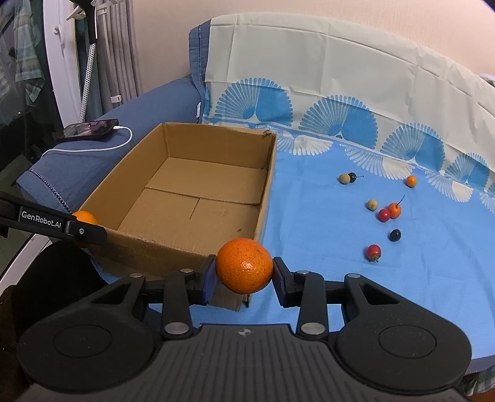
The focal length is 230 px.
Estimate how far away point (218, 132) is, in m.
0.516
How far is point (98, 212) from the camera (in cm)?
34.7
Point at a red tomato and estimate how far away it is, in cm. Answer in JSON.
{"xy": [373, 253], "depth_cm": 39.2}
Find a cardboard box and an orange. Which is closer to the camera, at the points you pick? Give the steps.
Cardboard box: pixel (191, 189), depth ≈ 50.2 cm
Orange: pixel (244, 265), depth ≈ 12.4 cm
Depths: 12.4 < 50.2
Closer: orange
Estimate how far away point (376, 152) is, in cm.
69.1
